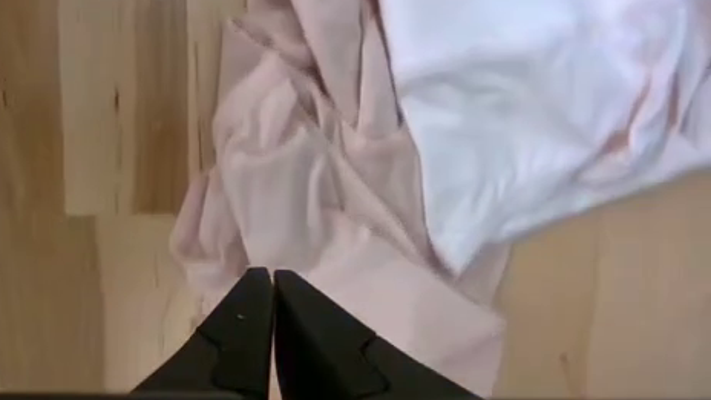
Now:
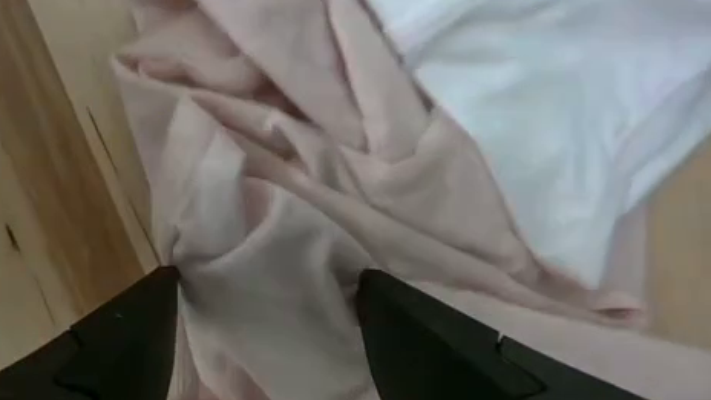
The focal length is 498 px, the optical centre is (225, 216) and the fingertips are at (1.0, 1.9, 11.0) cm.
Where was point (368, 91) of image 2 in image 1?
[368, 95]
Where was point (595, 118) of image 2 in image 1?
[500, 173]
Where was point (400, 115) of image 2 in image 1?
[381, 116]
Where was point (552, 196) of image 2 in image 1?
[457, 209]
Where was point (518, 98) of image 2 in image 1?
[454, 138]
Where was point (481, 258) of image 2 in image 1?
[402, 229]
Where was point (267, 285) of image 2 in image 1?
[281, 182]
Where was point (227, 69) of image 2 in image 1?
[295, 49]
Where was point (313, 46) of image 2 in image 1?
[347, 57]
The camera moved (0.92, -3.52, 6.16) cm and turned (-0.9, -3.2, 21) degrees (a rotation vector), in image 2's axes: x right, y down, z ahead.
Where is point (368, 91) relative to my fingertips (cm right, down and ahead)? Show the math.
In image 1: (368, 95)
Lens distortion: small
Without the rotation = (368, 95) rotated by (0.9, 3.2, -21) degrees = (343, 36)
Shift in y = 36 - 91 = -55 px
Pixels from centre = 36 - 216 = -180 px
Depth = (focal length · move down - pixels from centre · move ahead) / shift = (498 · (-3.52) - (-180) · 6.16) / (-55) = (-1752.96 - (-1108.8)) / (-55) = -644.16 / (-55) = 11.7 cm
Right of the camera = (x - centre x) · depth / focal length = (368 - 225) · 11.7 / 498 = 3.4 cm
Down from the camera = (y - centre y) · depth / focal length = (91 - 216) · 11.7 / 498 = -2.9 cm
From the fingertips = (right, down, depth) - fingertips = (3.4, -2.9, 11.7) - (1.0, 1.9, 11.0) = (2.4, -4.8, 0.7) cm
Would the fingertips close on that exact spot? no
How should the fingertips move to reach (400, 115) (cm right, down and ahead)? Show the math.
In image 1: (381, 116)
Lens distortion: small
Without the rotation = (381, 116) rotated by (0.9, 3.2, -21) degrees = (363, 51)
Shift in y = 51 - 115 = -64 px
Pixels from centre = 51 - 216 = -165 px
Depth = (focal length · move down - pixels from centre · move ahead) / shift = (498 · (-3.52) - (-165) · 6.16) / (-64) = (-1752.96 - (-1016.4)) / (-64) = -736.56 / (-64) = 11.5 cm
Right of the camera = (x - centre x) · depth / focal length = (400 - 225) · 11.5 / 498 = 4.0 cm
Down from the camera = (y - centre y) · depth / focal length = (115 - 216) · 11.5 / 498 = -2.3 cm
From the fingertips = (right, down, depth) - fingertips = (4.0, -2.3, 11.5) - (1.0, 1.9, 11.0) = (3.0, -4.2, 0.5) cm
Would the fingertips close on that exact spot? no
